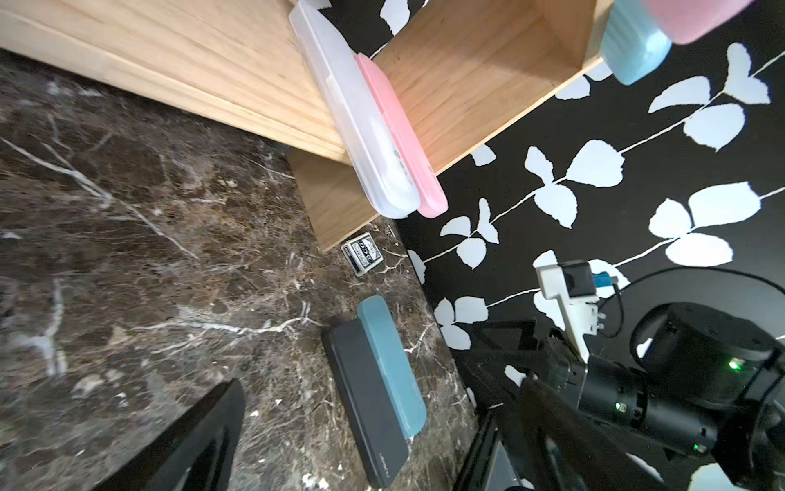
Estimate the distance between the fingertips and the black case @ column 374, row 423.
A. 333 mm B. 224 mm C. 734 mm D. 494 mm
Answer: A. 333 mm
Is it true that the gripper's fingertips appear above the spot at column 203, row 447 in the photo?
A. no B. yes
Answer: B. yes
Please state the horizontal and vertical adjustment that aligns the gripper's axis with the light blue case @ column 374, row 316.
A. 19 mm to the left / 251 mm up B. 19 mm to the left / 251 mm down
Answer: B. 19 mm to the left / 251 mm down
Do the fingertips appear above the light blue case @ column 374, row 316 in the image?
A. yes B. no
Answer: B. no
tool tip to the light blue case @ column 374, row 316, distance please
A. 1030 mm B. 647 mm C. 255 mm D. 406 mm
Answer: D. 406 mm
